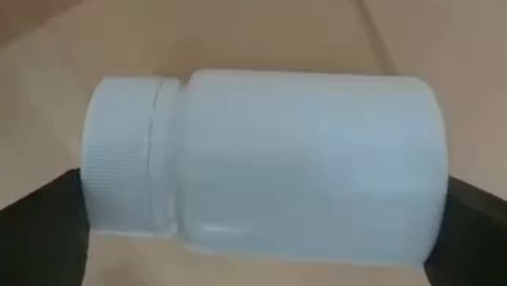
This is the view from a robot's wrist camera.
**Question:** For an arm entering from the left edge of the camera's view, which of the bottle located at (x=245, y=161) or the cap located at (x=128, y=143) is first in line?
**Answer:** the cap

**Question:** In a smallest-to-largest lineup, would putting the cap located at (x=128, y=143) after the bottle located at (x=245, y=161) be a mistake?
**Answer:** yes

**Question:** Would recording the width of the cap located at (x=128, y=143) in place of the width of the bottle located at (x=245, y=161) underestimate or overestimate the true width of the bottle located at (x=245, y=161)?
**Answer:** underestimate

